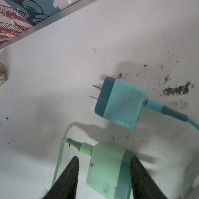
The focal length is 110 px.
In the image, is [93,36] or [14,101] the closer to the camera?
[93,36]

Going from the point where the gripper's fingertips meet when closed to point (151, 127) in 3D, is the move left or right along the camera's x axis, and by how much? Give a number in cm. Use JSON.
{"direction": "right", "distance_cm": 5.3}

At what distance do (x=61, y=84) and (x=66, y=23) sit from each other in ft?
0.325

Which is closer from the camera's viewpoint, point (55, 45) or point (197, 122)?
point (197, 122)

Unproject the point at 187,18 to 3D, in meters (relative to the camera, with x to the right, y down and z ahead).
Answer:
(0.093, -0.080, 0.112)

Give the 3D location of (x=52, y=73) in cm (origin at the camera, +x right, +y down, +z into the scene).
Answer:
(-7.9, -4.1, 19.4)

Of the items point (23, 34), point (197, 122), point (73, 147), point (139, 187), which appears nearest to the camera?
point (139, 187)

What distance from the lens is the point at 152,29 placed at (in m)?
0.127

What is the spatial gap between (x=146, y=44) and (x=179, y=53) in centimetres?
3.6

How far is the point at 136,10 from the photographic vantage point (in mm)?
138

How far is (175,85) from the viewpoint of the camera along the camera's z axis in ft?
0.364

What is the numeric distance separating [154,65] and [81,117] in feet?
0.369

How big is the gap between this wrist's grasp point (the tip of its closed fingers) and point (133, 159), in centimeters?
2.5

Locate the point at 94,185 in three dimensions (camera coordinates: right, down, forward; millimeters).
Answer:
(-5, 81, 113)

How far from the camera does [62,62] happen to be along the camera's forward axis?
18.6cm

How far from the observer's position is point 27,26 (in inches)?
10.77

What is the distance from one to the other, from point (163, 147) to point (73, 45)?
179 mm

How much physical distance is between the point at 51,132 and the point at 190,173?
0.181m

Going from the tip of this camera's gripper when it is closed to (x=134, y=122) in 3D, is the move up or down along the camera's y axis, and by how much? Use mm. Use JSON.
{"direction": "up", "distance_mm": 29}

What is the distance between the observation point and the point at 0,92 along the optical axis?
26.4 cm

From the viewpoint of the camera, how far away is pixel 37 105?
20.3cm

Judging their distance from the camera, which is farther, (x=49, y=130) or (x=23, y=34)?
(x=23, y=34)

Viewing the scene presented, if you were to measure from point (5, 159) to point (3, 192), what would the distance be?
0.055 meters

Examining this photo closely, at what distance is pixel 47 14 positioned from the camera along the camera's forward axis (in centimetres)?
24.2

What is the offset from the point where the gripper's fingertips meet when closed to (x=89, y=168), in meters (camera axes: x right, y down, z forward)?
(-0.013, 0.018, 0.022)

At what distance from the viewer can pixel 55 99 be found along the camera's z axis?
0.185 meters

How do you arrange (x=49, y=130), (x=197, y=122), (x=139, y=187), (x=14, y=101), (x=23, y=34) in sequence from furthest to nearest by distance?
(x=23, y=34), (x=14, y=101), (x=49, y=130), (x=197, y=122), (x=139, y=187)
